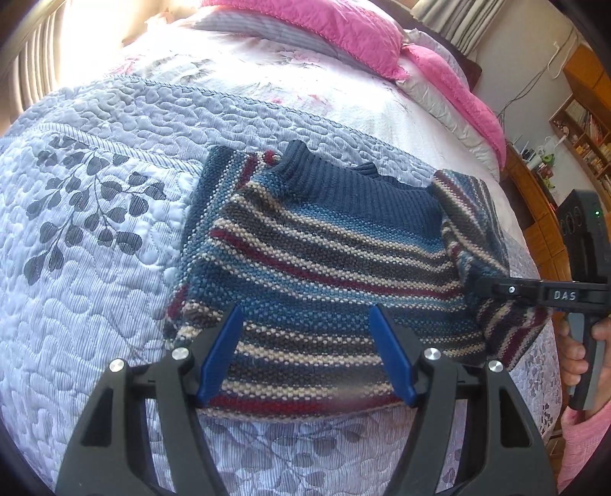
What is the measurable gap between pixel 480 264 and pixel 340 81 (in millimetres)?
473

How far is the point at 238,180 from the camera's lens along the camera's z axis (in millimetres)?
215

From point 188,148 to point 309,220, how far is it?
16.6 cm

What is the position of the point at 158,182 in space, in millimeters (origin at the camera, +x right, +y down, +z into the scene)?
(-148, -69, 194)

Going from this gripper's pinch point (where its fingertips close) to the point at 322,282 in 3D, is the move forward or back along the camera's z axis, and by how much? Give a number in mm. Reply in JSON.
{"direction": "forward", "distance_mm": 61}

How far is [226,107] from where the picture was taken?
10.69 inches

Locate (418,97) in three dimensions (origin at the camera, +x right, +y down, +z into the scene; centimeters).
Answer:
(38.0, -52.2, 59.8)

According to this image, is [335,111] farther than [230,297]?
Yes

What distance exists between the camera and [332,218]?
22.4 cm

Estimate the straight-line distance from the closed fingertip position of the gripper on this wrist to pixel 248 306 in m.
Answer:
0.05

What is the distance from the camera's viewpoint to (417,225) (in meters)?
0.26

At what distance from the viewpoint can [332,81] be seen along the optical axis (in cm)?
40.8

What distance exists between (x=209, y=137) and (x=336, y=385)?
11.58 inches

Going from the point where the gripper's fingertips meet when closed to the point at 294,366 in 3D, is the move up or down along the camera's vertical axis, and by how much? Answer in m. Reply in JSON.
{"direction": "down", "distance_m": 0.042}

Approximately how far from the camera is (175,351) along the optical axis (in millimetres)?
72

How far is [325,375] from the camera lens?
0.15 meters

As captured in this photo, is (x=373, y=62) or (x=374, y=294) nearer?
(x=374, y=294)

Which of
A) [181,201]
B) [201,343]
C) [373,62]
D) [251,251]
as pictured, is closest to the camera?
[201,343]

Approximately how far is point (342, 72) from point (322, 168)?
0.44 meters

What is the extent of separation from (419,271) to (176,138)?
0.32 meters

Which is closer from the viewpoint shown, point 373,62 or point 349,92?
point 349,92

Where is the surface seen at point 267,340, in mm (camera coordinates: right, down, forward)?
(-26, 60, 148)

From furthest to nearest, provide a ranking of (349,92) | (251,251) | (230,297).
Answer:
(349,92), (251,251), (230,297)

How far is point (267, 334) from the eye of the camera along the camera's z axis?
150mm

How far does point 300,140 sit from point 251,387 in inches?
9.98

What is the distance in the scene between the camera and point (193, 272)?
0.15 m

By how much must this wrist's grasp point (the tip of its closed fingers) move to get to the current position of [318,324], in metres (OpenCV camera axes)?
(0.009, 0.020, 0.037)
